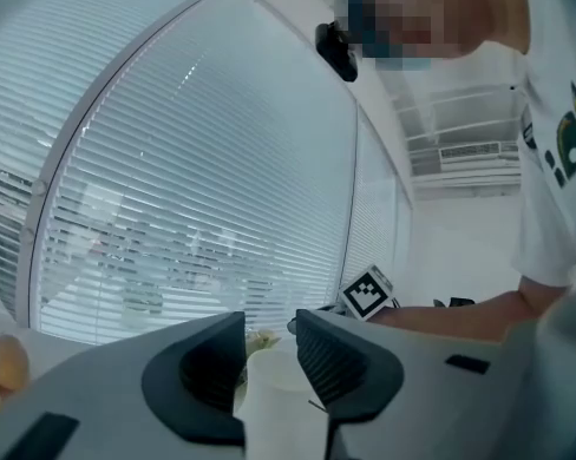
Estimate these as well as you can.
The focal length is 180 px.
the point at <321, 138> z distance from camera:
80 cm.
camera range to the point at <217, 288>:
46 cm.
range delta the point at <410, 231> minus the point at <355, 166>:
156 cm.
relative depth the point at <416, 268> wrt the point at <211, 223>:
218 cm.
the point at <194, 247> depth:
41 cm.
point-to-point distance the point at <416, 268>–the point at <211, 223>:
326 cm.
